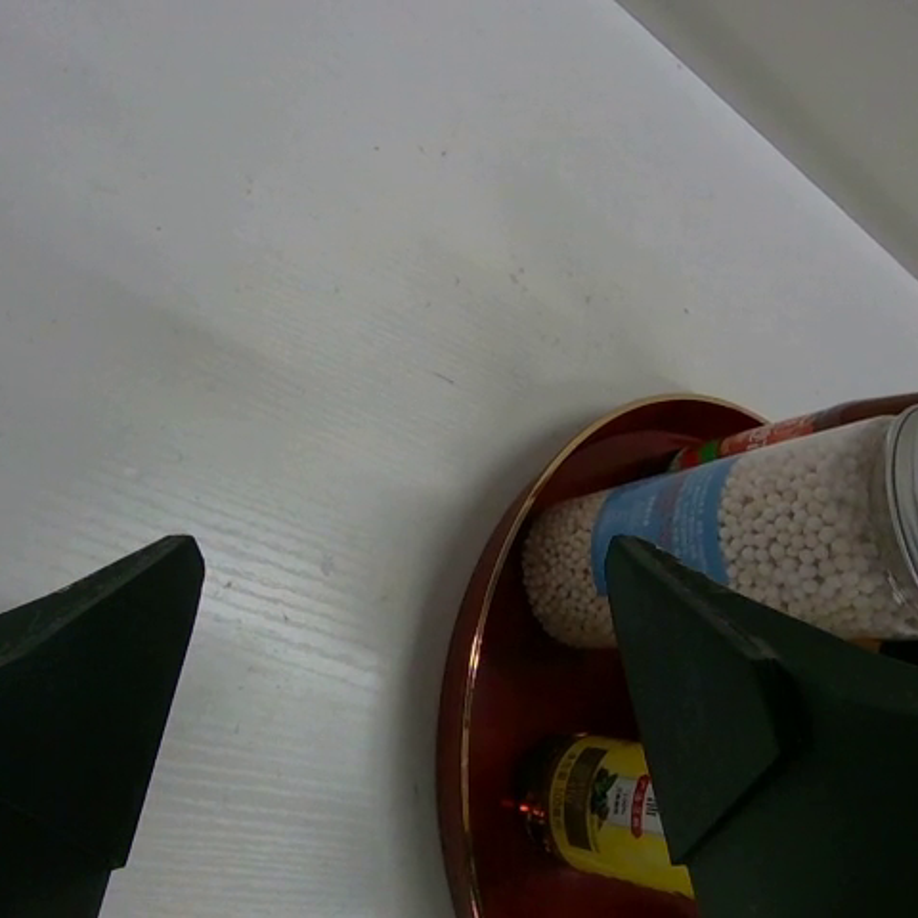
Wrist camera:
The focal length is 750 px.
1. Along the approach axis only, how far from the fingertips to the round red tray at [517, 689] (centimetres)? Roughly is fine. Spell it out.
three centimetres
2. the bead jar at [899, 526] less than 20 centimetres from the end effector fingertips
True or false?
true
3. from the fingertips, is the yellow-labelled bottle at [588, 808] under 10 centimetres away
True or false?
false
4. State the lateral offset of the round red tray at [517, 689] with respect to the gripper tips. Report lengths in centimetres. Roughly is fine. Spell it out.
right by four centimetres
